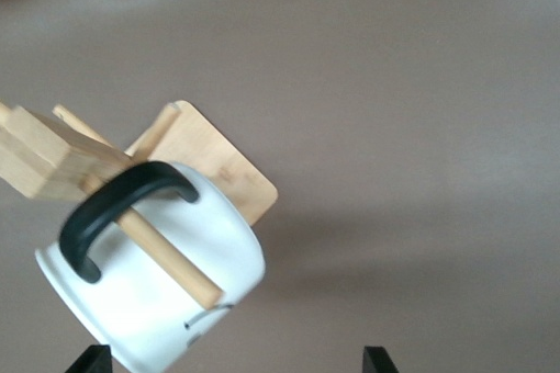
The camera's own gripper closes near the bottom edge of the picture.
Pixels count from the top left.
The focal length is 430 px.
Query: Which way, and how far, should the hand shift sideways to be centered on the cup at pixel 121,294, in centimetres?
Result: Should be 5.7 centimetres left.
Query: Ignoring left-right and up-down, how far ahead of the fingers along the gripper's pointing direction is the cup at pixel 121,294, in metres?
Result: That'd be 0.037 metres.
